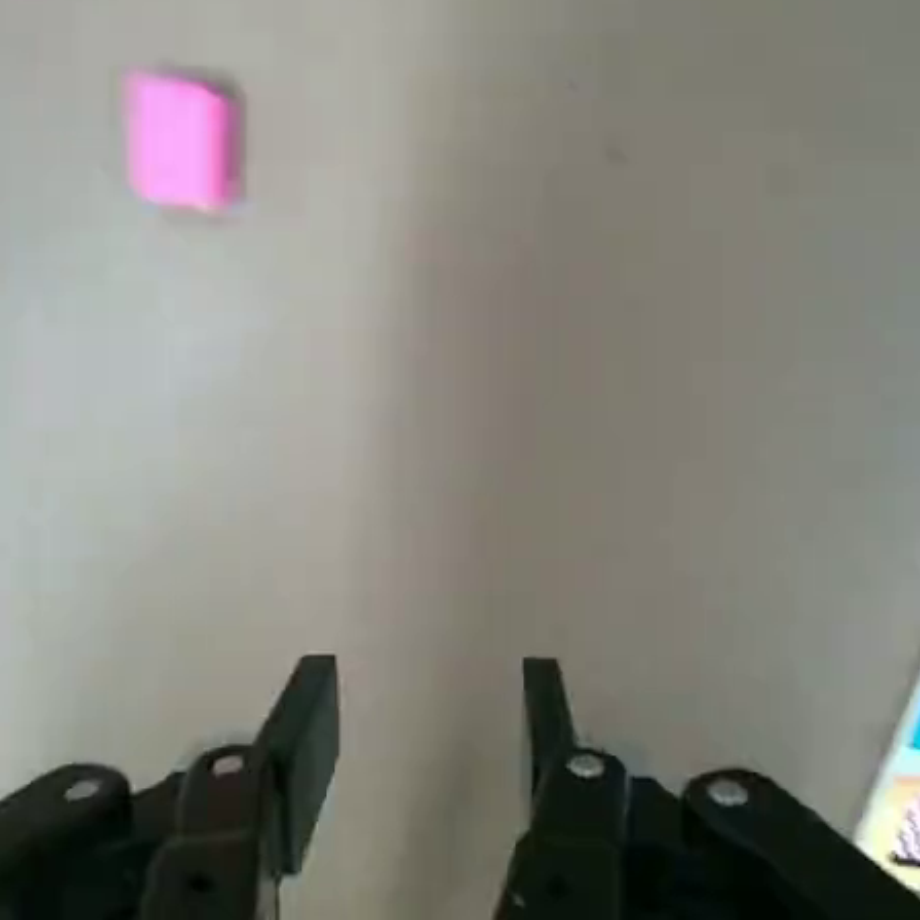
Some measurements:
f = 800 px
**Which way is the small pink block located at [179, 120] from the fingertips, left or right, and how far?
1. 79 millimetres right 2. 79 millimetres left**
2

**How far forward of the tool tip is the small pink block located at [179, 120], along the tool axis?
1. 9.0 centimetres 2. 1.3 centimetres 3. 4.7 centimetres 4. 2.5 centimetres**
1

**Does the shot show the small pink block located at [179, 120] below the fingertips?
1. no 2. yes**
1

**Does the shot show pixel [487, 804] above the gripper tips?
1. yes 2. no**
2

